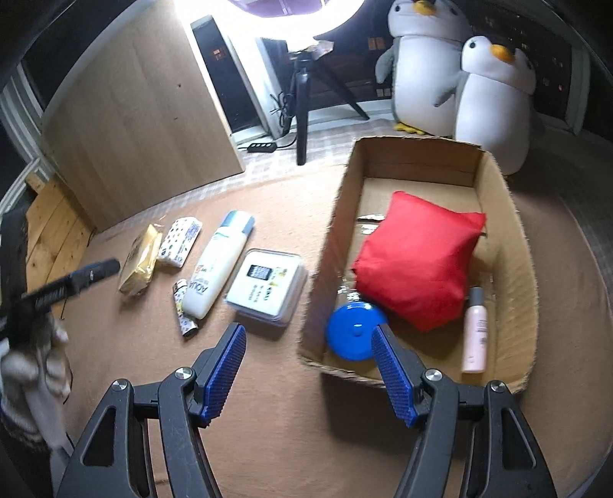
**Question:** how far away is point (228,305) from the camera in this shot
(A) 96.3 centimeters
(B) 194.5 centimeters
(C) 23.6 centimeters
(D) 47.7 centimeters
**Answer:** C

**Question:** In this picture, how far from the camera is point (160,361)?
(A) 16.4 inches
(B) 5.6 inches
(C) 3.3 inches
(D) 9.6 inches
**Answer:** D

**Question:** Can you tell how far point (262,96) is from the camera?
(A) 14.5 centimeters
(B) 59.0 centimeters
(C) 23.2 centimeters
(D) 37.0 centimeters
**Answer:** D

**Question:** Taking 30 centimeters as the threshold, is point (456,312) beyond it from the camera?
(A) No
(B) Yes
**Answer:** A

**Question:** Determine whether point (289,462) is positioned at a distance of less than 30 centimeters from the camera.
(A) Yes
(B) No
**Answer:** A

